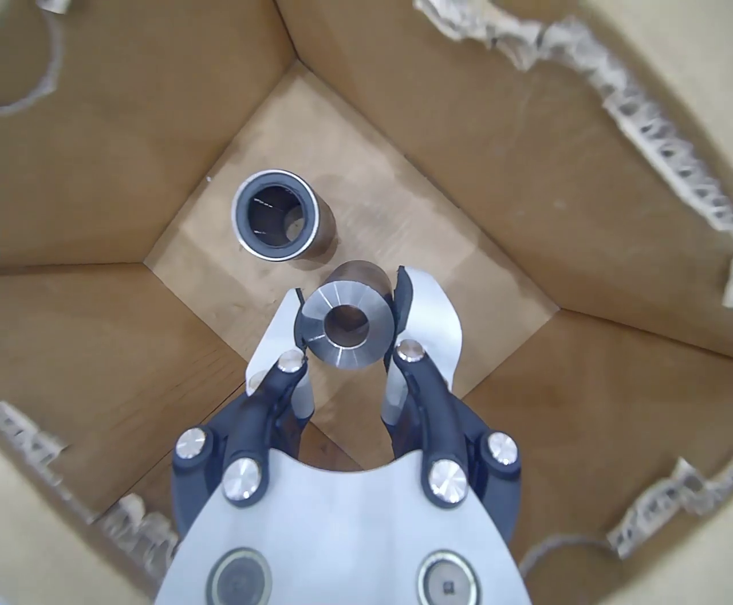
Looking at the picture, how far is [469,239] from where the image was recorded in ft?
0.693

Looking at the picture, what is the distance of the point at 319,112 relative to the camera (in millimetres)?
211

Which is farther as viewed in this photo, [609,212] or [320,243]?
[320,243]

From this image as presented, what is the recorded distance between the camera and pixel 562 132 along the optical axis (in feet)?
0.274

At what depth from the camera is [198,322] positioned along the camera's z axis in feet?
0.772

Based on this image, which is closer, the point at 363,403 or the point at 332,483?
the point at 332,483

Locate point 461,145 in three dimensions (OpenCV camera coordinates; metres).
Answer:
(0.055, -0.077, 0.139)

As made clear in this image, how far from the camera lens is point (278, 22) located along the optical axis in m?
0.169

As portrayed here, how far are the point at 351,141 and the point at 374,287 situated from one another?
0.160 metres

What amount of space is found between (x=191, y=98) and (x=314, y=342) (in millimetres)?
177

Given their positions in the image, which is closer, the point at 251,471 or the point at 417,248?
the point at 251,471

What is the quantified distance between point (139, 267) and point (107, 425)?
15.3 cm

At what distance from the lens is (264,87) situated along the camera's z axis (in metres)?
0.204

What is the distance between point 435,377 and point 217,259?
21.7cm

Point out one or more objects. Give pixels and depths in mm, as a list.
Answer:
- box [515,173]: 122 mm
- metal cylinder [346,333]: 108 mm

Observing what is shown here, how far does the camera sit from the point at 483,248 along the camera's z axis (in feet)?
0.692

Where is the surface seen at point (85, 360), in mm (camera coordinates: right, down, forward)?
(-149, 37, 141)

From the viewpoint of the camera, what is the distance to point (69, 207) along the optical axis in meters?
0.149
